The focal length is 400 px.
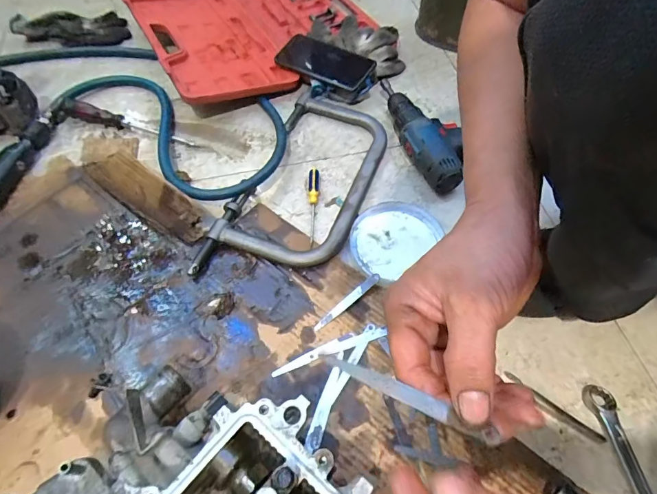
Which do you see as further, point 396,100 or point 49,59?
point 49,59

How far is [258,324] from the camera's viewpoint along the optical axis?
0.467 metres

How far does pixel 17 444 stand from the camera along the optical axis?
409mm

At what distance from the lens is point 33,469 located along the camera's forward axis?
0.397m

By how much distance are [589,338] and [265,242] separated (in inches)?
15.64

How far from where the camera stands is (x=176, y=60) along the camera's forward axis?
24.99 inches

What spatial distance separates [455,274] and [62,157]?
2.035 feet

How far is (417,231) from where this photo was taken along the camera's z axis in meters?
0.530

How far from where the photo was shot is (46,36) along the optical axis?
72.4 cm

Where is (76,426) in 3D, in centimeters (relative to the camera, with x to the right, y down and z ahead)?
(-25.1, 17.8, 41.7)

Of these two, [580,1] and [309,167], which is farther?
[309,167]

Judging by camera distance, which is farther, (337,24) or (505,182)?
(337,24)

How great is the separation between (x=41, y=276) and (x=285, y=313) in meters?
0.303

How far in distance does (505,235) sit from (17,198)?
24.70 inches

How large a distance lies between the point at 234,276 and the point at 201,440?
0.192m

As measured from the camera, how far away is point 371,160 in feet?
1.866

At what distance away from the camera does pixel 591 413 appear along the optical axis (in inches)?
16.22

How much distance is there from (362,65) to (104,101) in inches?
16.48

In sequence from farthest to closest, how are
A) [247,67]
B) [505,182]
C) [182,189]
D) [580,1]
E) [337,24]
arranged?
[337,24]
[247,67]
[182,189]
[505,182]
[580,1]

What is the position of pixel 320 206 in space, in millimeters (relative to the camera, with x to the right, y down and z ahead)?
(-10, -57, 554)

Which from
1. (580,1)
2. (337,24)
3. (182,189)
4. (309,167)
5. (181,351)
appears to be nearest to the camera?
(580,1)

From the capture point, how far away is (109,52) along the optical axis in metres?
0.722

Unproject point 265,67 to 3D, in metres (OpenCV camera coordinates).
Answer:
(-0.106, -0.306, 0.674)
